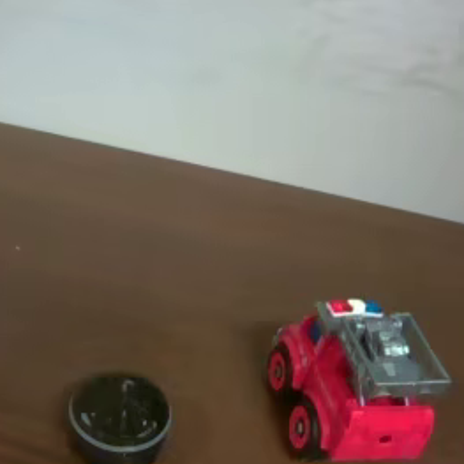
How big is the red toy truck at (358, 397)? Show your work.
Real size: about 8.1 cm
Endpoints: (358, 300), (358, 459)
Size in the image = 459 - 300 = 159 px
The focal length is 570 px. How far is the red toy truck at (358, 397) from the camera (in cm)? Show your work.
Distance = focal length * real size / size in the image = 570 * 8.1 / 159 = 29.0 cm
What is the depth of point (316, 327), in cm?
32.0
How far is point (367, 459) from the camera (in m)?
0.313
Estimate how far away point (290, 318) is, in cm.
41.3
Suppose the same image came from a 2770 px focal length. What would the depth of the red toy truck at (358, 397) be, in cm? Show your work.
Distance = focal length * real size / size in the image = 2770 * 8.1 / 159 = 141.1 cm
